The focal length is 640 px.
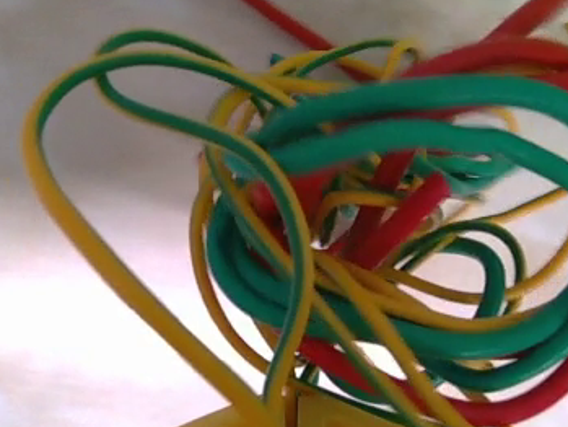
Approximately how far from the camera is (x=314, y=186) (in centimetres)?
8.1

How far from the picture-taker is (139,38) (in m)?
0.12

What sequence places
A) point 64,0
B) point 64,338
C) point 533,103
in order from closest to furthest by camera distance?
point 533,103
point 64,0
point 64,338

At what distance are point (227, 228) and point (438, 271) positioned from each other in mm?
78

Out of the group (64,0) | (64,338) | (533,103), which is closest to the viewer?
(533,103)

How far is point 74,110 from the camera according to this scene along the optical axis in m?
0.12

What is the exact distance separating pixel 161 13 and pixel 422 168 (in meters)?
0.06

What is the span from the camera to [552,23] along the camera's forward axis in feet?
0.44

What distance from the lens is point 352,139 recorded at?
7.4 centimetres

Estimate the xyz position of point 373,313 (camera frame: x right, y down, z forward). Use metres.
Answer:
(0.011, 0.012, 0.079)

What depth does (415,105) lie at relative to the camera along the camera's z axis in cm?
7.3

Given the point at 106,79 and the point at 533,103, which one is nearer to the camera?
the point at 533,103

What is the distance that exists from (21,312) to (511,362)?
0.317 feet

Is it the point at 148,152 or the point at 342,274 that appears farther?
the point at 148,152

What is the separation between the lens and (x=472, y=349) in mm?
78

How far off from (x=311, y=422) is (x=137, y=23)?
7.9cm

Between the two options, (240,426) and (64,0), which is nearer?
(240,426)

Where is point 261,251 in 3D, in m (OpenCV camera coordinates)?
(-0.003, 0.005, 0.082)

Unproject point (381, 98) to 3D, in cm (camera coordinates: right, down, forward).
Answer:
(1.1, -1.3, 7.4)

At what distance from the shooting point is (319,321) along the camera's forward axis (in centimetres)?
8.0

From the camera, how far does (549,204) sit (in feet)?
0.49

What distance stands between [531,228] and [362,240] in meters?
0.08
